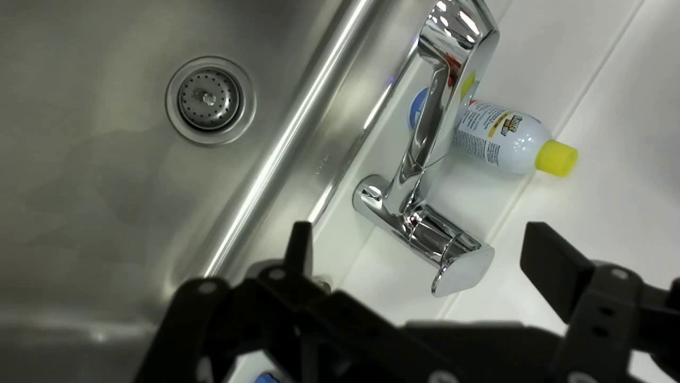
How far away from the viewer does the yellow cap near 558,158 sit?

40 cm.

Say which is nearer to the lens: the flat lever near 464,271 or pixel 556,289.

Pixel 556,289.

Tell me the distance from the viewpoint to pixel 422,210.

45 cm.

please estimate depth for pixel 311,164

55 cm.

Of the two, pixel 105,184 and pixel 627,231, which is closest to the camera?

Pixel 627,231.

